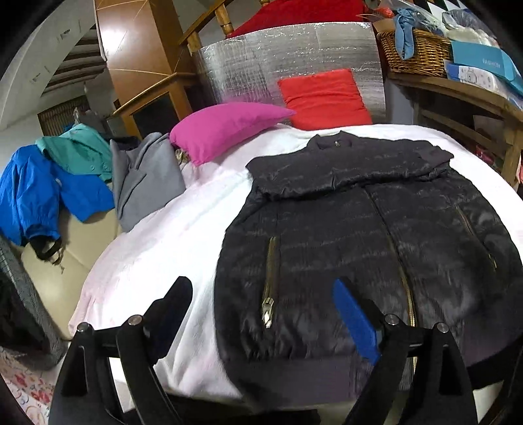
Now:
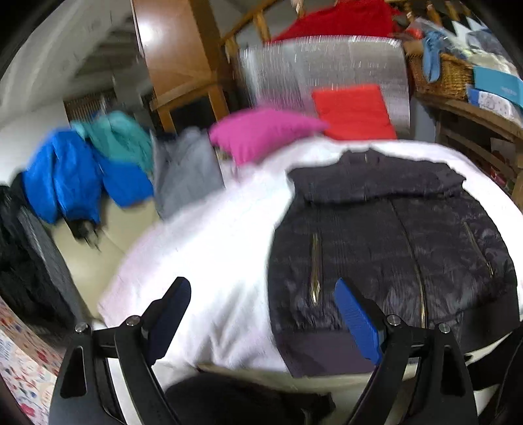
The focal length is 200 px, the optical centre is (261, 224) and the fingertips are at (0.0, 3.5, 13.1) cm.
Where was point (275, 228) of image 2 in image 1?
[226, 232]
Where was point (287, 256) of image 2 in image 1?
[237, 266]
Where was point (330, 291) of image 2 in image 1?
[286, 311]
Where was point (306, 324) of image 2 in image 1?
[257, 352]
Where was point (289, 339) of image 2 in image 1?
[240, 369]
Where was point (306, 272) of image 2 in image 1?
[258, 286]
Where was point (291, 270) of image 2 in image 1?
[240, 285]
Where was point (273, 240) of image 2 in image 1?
[222, 246]
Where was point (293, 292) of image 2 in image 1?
[242, 312]
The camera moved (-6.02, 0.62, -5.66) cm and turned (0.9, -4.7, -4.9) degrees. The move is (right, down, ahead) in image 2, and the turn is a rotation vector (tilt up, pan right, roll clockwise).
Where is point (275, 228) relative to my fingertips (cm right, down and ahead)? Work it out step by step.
In image 1: (226, 232)
Lens distortion: small
Corrected for the turn = (226, 232) rotated by (-0.9, 4.7, 4.9) degrees = (242, 233)
Shift in x = 242 − 275 = -33 px
Pixels from centre = 242 − 261 = -19 px
Depth = (focal length × move right − pixels from centre × move ahead) ÷ shift = (200 × (-6.02) − (-19) × (-5.66)) ÷ (-33) = (-1204 − 107.54) ÷ (-33) = -1311.54 ÷ (-33) = 39.7 cm
Right of the camera = (x − centre x) × depth ÷ focal length = (275 − 261) × 39.7 ÷ 200 = 2.8 cm
Down from the camera = (y − centre y) × depth ÷ focal length = (228 − 224) × 39.7 ÷ 200 = 0.8 cm
Offset = (right, down, depth) − fingertips = (2.8, 0.8, 39.7) − (0.0, 3.5, 13.1) = (2.8, -2.7, 26.6) cm
If I closed now, would that point be between the fingertips? no
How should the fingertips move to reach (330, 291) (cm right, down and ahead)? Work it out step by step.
In image 1: (286, 311)
Lens distortion: too large to triangulate
Depth by eye ≈ 25.7 cm
Right of the camera ≈ 9.6 cm
Down from the camera ≈ 9.5 cm
Offset = (right, down, depth) − fingertips = (9.6, 9.5, 25.7) − (0.0, 3.5, 13.1) = (9.6, 6.0, 12.6) cm
If I closed now, would that point be between the fingertips? no
